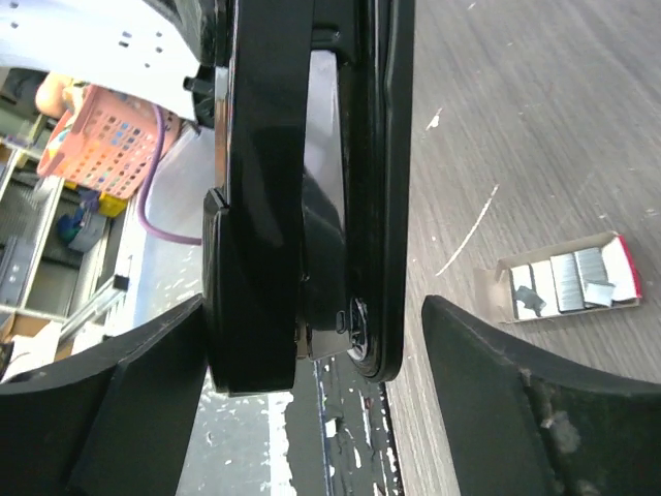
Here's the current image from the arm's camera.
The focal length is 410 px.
Query: In this image, is the spot at pixel (x=383, y=424) over 20 inches away from the camera?
[A] No [B] Yes
Result: A
Query: The spot at pixel (x=499, y=317) and the spot at pixel (x=195, y=197): which is further from the camera?
[A] the spot at pixel (x=499, y=317) [B] the spot at pixel (x=195, y=197)
Result: B
Query: How far does the camera sit from the spot at pixel (x=481, y=308)?
[A] 21 inches [B] 11 inches
Result: B
Query: What depth does the camera see the spot at pixel (x=122, y=426) at, in inches?
Result: 3 inches
Query: i need the depth for the spot at pixel (x=347, y=239)
[A] 3 inches [B] 5 inches [C] 16 inches [D] 9 inches
Result: B
